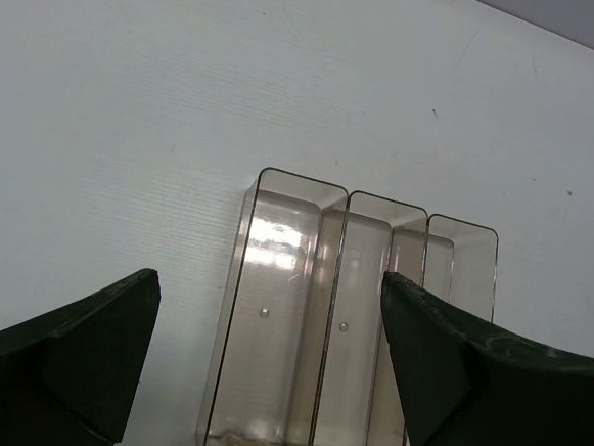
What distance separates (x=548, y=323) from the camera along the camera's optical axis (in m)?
0.460

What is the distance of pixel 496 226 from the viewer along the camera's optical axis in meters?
0.462

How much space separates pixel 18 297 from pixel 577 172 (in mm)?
621

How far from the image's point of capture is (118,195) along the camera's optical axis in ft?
1.116

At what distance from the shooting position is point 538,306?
1.507 feet

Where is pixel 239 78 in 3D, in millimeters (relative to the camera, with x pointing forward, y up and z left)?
(395, 142, 56)

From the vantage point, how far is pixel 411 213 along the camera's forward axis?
373mm

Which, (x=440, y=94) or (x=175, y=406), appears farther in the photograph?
(x=440, y=94)

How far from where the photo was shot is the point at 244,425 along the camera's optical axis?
33.8cm

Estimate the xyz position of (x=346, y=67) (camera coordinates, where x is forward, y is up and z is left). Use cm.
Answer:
(43.5, 16.7, -5.2)

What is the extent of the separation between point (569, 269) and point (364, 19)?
0.378 m

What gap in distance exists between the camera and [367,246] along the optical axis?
40.5 cm

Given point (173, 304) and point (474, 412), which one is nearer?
point (474, 412)

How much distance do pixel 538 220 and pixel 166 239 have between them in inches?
16.62

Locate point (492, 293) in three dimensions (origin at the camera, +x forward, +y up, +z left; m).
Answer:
(0.371, -0.064, -0.179)

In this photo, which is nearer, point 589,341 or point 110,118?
point 110,118

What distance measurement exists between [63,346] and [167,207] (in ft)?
0.913

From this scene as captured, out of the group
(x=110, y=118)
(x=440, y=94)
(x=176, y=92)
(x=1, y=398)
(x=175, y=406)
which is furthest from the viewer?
(x=440, y=94)

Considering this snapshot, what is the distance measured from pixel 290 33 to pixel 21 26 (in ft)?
0.809

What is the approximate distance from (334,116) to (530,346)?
1.198 ft

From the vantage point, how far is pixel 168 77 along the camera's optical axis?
1.221 ft

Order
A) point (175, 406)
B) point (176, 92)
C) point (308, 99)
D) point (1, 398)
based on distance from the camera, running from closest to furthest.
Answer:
point (1, 398) < point (175, 406) < point (176, 92) < point (308, 99)

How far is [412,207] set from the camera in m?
0.360
